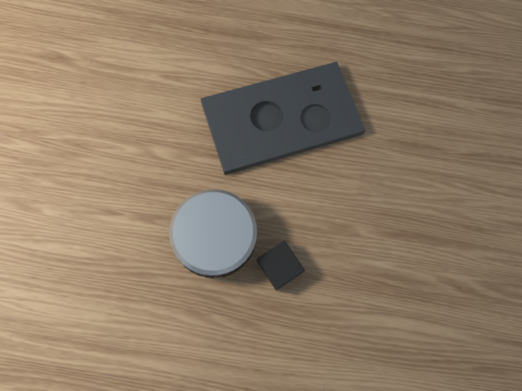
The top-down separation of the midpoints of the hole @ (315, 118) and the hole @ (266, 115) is 5.4 centimetres.
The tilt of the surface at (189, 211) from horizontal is 0 deg.
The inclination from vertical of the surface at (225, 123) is 90 deg.
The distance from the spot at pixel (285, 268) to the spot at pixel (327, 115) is 17.8 centimetres.
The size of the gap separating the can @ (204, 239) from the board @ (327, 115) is 2.6 centimetres.
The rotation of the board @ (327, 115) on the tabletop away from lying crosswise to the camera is 18 deg.
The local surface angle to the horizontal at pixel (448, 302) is 0 deg.
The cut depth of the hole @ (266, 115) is 0.8 centimetres.
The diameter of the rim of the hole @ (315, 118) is 3.4 centimetres.
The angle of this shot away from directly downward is 16 deg.
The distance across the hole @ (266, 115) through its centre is 3.6 centimetres.
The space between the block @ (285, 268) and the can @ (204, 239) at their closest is 0.7 centimetres.
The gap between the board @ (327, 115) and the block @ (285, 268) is 8.9 centimetres.
